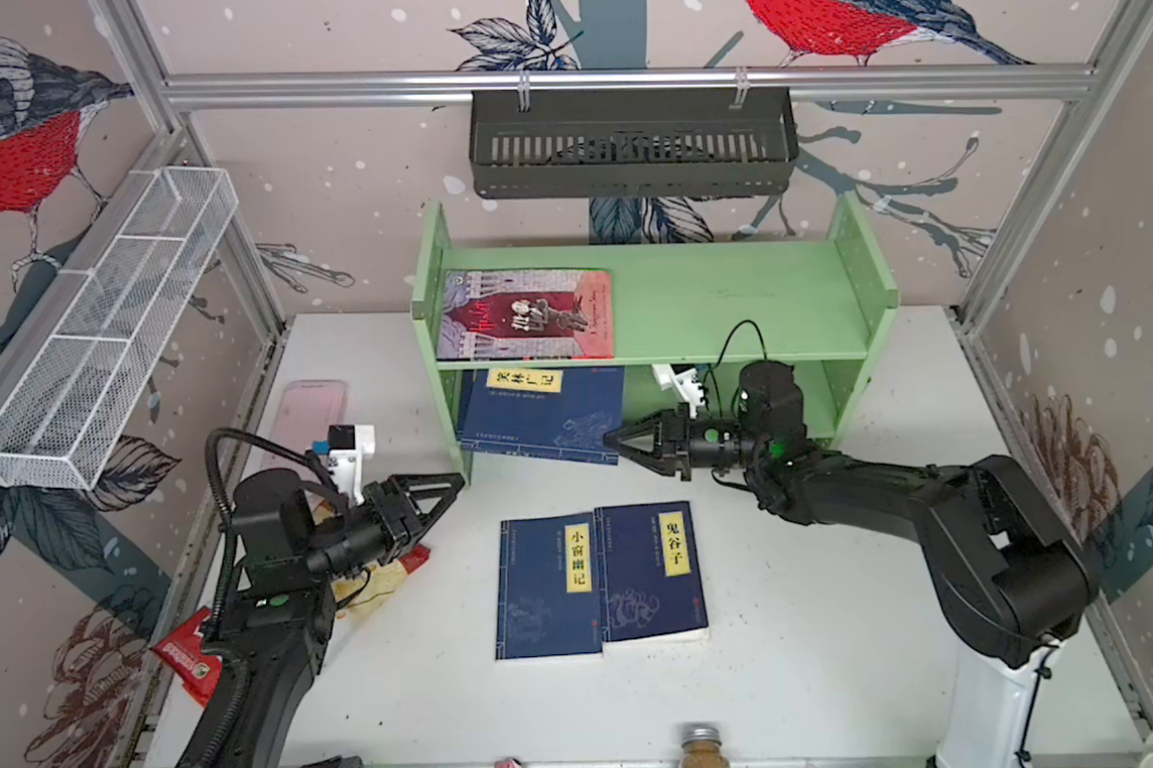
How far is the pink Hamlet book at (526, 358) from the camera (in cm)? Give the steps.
Physical span ≈ 19.4 cm
Edge pixels: (437, 359), (614, 358)
Apparent span = √((614 − 437)² + (359 − 358)²) = 177 px
Focal length ≈ 730 px
Distance from the camera = focal length × physical span ÷ apparent span = 730 × 19.4 ÷ 177 = 80.0 cm
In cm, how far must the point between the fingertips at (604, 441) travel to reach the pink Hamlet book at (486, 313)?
20.3
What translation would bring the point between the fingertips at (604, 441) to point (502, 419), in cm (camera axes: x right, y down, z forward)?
-12.2, -2.5, 1.9
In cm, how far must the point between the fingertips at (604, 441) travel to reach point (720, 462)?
13.7
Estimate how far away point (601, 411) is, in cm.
87.8
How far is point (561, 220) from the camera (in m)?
1.14
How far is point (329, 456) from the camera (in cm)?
74.6
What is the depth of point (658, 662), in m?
0.87
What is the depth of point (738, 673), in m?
0.86
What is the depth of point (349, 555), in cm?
69.7
